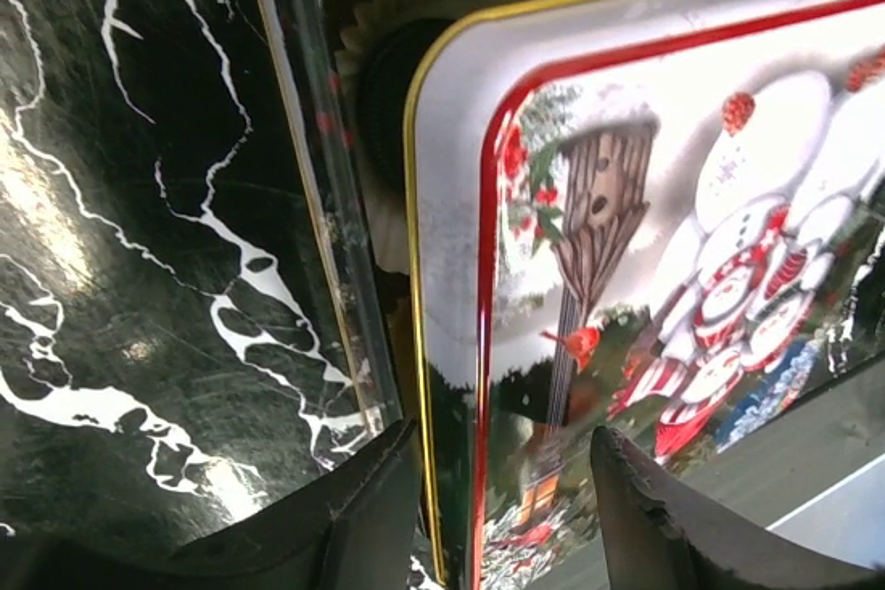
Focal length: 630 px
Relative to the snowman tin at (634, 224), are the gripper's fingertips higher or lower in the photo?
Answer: Lower.
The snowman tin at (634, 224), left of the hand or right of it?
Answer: Right.
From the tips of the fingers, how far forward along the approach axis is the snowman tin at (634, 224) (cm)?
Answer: 1.5 cm.
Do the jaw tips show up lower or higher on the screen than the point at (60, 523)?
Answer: Higher.
